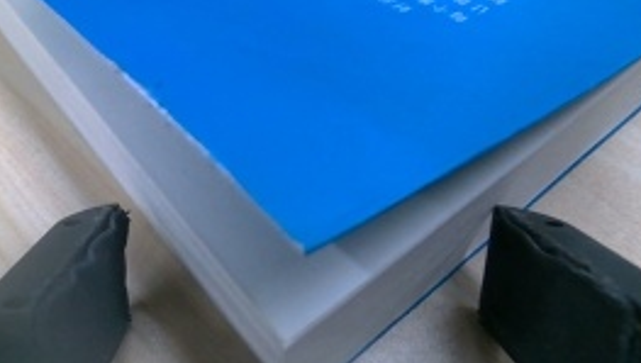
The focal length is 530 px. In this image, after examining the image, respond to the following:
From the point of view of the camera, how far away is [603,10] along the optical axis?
0.113 meters

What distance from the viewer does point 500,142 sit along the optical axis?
0.286 ft

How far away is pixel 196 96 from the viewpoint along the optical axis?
0.276 ft

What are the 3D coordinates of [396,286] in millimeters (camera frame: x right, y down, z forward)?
(13, 18, 92)

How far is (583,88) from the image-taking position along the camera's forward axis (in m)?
0.097

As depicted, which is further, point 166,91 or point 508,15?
point 508,15

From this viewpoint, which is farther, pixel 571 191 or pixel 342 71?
pixel 571 191

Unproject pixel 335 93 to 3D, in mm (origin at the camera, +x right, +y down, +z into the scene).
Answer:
(2, -14, 90)

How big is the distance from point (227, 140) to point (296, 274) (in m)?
0.023

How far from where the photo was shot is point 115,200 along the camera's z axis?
11.3 cm

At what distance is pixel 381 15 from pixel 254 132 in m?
0.042

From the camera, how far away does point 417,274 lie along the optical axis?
9.7 centimetres

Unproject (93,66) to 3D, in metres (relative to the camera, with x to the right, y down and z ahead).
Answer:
(-0.047, -0.024, 0.106)

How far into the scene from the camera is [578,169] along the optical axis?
0.130 meters

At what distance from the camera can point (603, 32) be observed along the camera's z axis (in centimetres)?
10.8

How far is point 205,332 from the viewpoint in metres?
0.100

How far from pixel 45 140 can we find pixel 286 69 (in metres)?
0.066

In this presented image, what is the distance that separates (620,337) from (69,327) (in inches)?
2.70

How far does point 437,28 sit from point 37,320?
0.281ft

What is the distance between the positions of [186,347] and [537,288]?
6.2 centimetres

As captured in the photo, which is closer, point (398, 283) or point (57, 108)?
point (398, 283)
